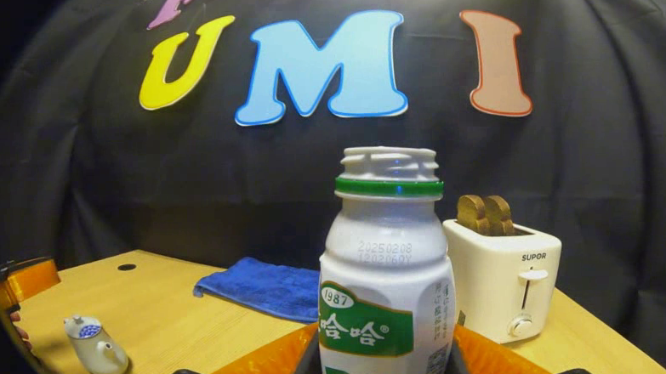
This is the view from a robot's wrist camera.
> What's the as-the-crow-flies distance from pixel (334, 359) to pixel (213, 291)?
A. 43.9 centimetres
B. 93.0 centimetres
A.
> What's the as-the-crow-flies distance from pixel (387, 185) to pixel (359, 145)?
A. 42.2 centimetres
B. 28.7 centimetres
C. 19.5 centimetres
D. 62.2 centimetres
A.
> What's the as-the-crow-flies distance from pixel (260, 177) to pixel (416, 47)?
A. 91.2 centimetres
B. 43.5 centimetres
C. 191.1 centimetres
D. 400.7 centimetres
B.
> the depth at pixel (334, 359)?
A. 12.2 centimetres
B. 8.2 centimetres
B.
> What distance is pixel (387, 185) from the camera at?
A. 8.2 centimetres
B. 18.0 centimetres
A.
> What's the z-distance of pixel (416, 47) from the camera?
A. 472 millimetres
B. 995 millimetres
A.
